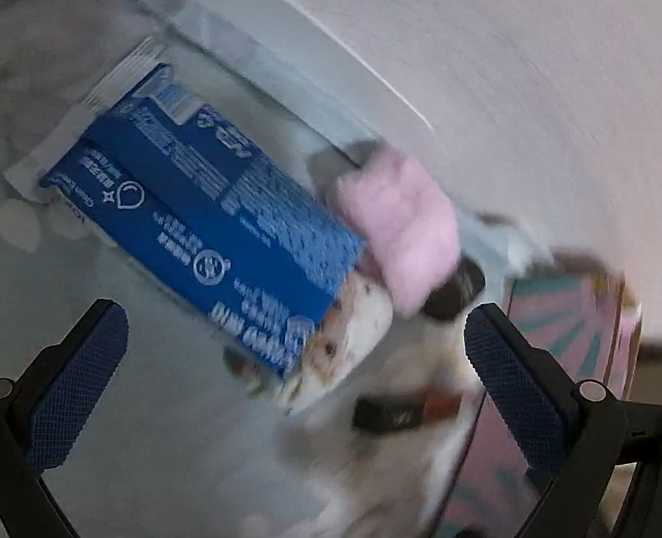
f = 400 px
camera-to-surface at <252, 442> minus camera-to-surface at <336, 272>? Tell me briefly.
3.5 centimetres.

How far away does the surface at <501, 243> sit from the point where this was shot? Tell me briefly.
About 27.3 centimetres from the camera.

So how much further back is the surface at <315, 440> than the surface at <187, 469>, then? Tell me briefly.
Around 4.5 centimetres, I think.

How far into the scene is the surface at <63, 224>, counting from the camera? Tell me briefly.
11.8 centimetres, roughly.

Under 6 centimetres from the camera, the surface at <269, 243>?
no

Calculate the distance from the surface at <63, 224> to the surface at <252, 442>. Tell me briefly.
12.4 centimetres or so.

